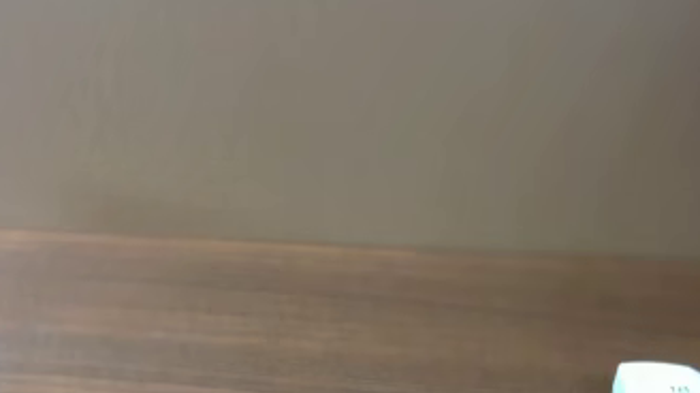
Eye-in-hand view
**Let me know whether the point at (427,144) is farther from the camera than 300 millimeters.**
Yes

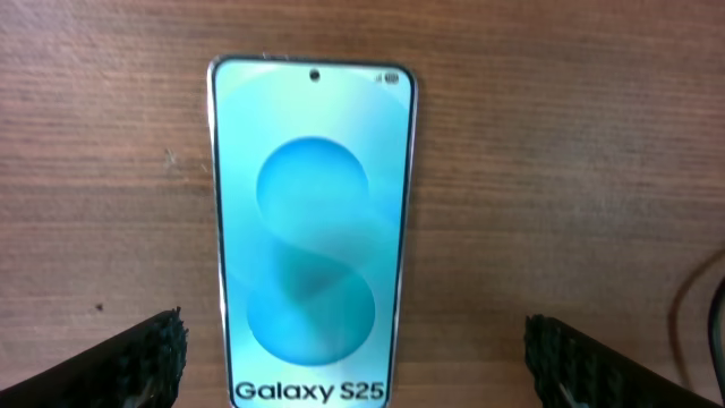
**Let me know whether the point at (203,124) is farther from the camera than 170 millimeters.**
No

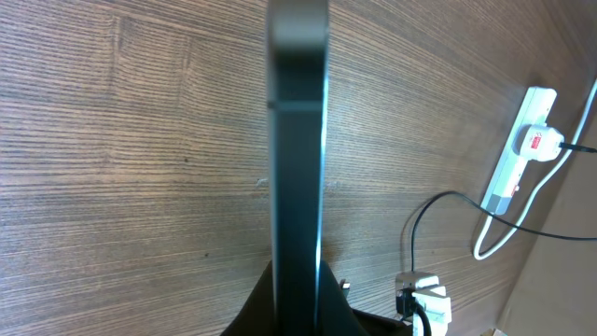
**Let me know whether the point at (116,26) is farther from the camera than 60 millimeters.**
Yes

